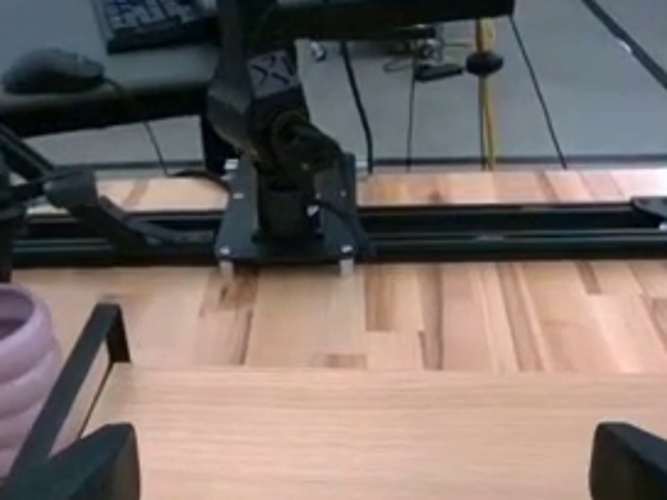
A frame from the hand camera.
### Has the spot at pixel 194,69 got more than 50 centimetres of space between it and the camera? True or false?
True

### The spot at pixel 133,268 or the spot at pixel 484,415, farther from camera? Answer in a sentence.
Between the spot at pixel 133,268 and the spot at pixel 484,415, the one lying at greater depth is the spot at pixel 133,268.

### How far does the spot at pixel 648,231 sit from the spot at pixel 62,94? Answer in a sentence.
Measured point to point, the spot at pixel 62,94 and the spot at pixel 648,231 are 67.4 centimetres apart.

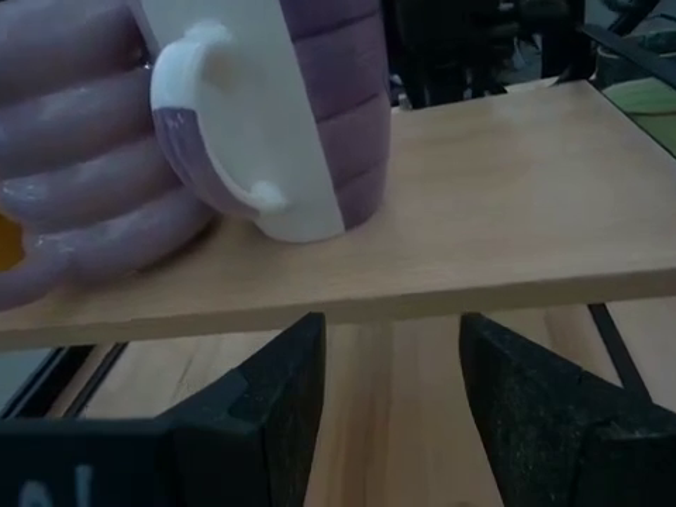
### Has the spot at pixel 317,131 got more than 8 centimetres of space between it and the camera? True or false?
True

### The spot at pixel 534,193 or the spot at pixel 533,95, farther from camera? Answer in a sentence.
Between the spot at pixel 534,193 and the spot at pixel 533,95, the one lying at greater depth is the spot at pixel 533,95.

### How far does the spot at pixel 527,283 sit from the spot at pixel 527,390? Answer in a sentence.
Measured point to point, the spot at pixel 527,390 and the spot at pixel 527,283 are 7.6 centimetres apart.

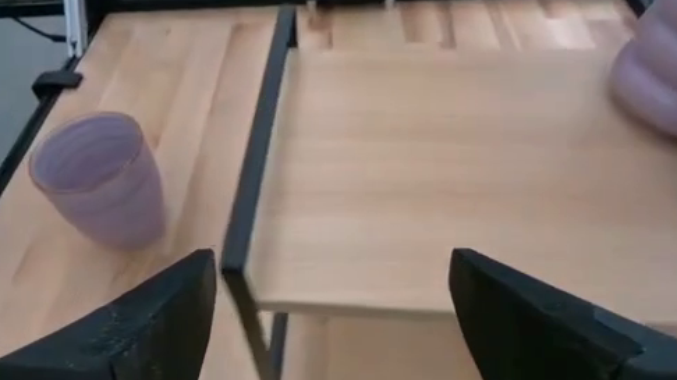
### Has the spot at pixel 648,234 got more than 30 centimetres of space between it and the camera? True or false?
False

### The spot at pixel 4,187 or the spot at pixel 240,59, farther from camera? Answer in a sentence.
Between the spot at pixel 4,187 and the spot at pixel 240,59, the one lying at greater depth is the spot at pixel 240,59.

### How far does the spot at pixel 578,311 sit from the spot at pixel 648,234? Answer in a sentence.
Measured point to point, the spot at pixel 648,234 and the spot at pixel 578,311 are 19.1 centimetres apart.

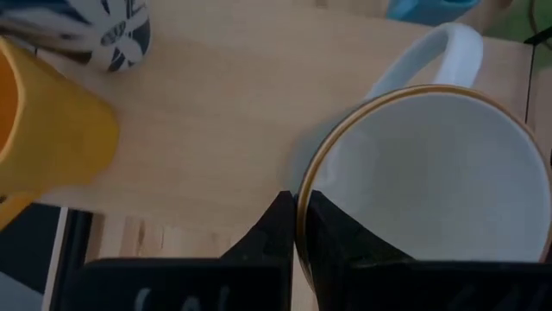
### Has the spot at pixel 285,83 got more than 10 centimetres of space between it and the camera? True or false?
True

### The spot at pixel 297,91 or the spot at pixel 266,247, farther from camera? Answer in a sentence.
Between the spot at pixel 297,91 and the spot at pixel 266,247, the one lying at greater depth is the spot at pixel 297,91.

### How far does the spot at pixel 266,247 sit from the spot at pixel 18,62? Answer in a sentence.
Measured point to point, the spot at pixel 18,62 and the spot at pixel 266,247 are 14.0 centimetres apart.

